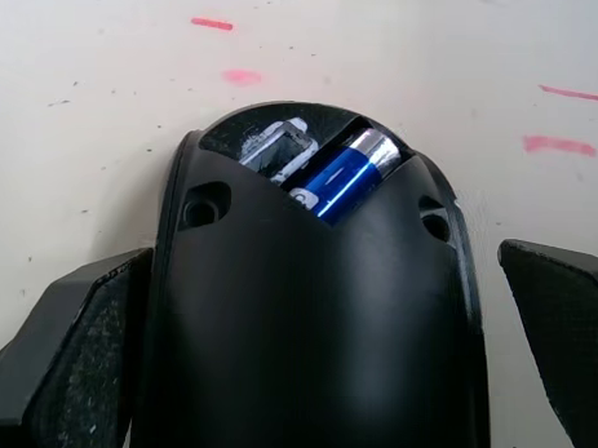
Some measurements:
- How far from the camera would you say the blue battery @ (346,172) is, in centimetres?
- Roughly 9.8 centimetres from the viewpoint.
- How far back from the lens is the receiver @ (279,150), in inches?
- Estimated at 3.9 inches.
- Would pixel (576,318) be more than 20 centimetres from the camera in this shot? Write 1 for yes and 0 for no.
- 0
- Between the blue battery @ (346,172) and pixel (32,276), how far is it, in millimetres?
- ~64 millimetres
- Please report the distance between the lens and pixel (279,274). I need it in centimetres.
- Maybe 8.5 centimetres.
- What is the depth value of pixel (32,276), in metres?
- The depth is 0.097 metres.
